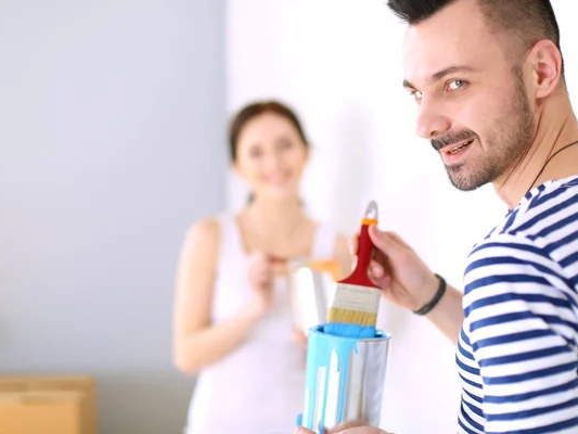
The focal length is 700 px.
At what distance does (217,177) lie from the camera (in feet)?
6.75

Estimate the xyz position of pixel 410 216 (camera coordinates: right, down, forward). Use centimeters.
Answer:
(19, 0, 110)

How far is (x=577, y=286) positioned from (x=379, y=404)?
0.98 feet

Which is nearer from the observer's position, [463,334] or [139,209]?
[463,334]

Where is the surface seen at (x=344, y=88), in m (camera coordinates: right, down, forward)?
(0.11, -0.25, 1.34)

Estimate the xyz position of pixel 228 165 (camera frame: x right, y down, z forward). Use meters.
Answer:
(-0.18, -0.15, 2.05)

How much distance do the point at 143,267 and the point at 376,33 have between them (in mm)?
1113

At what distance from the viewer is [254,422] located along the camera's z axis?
125 centimetres

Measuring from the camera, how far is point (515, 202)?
2.08ft

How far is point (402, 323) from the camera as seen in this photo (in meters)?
1.12

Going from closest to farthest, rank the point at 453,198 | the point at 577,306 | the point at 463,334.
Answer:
the point at 577,306 → the point at 463,334 → the point at 453,198

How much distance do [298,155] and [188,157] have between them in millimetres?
690

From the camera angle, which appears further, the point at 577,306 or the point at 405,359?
the point at 405,359

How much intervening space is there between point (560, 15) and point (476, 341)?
1.44 ft

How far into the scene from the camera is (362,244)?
2.60 ft

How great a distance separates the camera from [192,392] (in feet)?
6.76

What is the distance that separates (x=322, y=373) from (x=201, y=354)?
64 centimetres

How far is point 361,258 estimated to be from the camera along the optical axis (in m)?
0.78

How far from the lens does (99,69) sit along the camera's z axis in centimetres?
197

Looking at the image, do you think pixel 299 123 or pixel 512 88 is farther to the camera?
pixel 299 123

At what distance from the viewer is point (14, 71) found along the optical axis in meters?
1.93

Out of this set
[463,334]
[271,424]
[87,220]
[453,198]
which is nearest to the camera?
[463,334]

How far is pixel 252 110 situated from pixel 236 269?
1.08 ft
